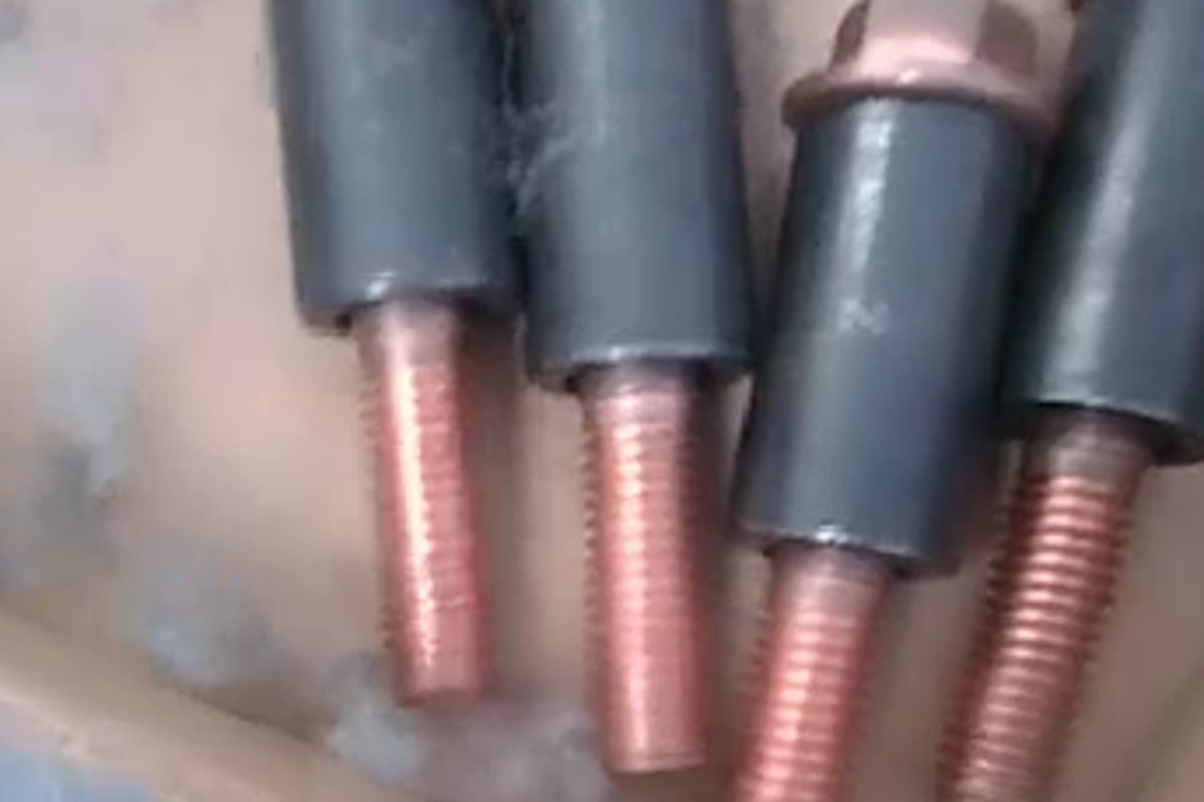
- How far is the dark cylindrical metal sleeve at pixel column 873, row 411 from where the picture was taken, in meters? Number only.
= 0.12
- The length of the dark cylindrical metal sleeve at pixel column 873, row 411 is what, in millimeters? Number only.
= 36
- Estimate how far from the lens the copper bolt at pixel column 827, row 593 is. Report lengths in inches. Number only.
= 5
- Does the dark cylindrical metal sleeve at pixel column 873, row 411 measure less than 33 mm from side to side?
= yes
